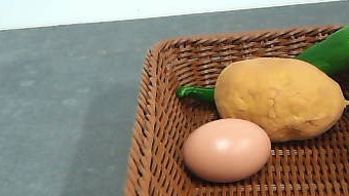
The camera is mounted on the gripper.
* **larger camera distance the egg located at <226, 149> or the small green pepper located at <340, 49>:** the small green pepper
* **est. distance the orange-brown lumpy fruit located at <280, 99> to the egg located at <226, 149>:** 5.9cm
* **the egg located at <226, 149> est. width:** 5.9cm
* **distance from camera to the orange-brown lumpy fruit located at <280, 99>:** 32.6cm
